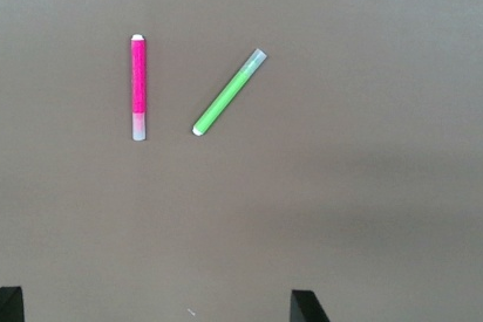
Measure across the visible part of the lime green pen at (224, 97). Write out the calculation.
Real size ~ 13.3 cm
Edge pixels: (195, 134), (262, 51)
Apparent size = sqrt((262 - 195)**2 + (134 - 51)**2) = 107 px
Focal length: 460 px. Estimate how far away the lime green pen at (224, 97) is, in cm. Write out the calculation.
Distance from the camera = focal length * real size / apparent size = 460 * 13.3 / 107 = 57.2 cm
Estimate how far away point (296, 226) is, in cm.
61.6
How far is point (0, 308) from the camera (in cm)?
13.2
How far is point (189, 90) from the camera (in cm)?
57.9
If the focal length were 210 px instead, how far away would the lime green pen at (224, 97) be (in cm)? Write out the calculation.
Distance from the camera = focal length * real size / apparent size = 210 * 13.3 / 107 = 26.1 cm
